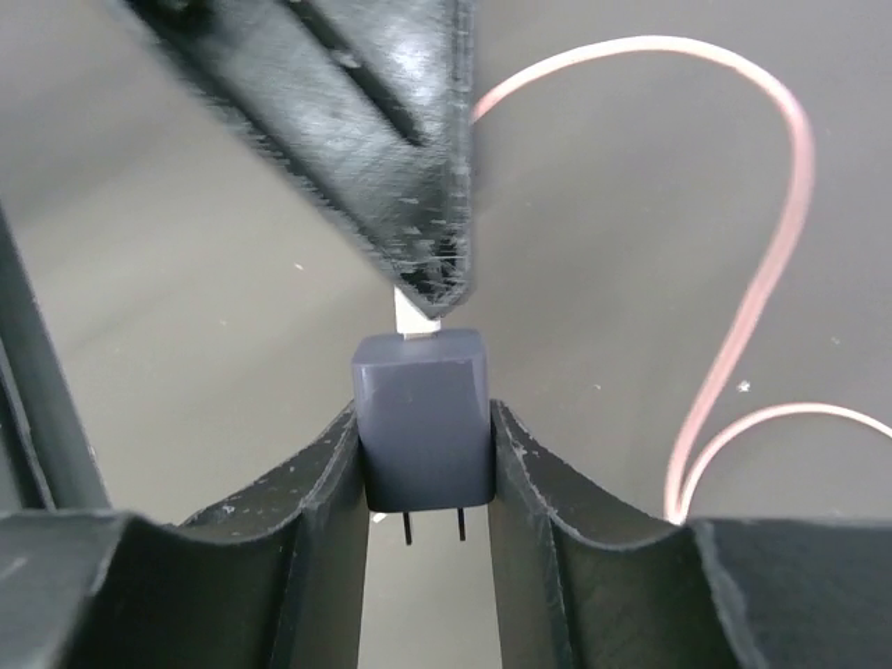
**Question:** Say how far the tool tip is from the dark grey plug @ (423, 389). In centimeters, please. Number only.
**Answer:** 2.6

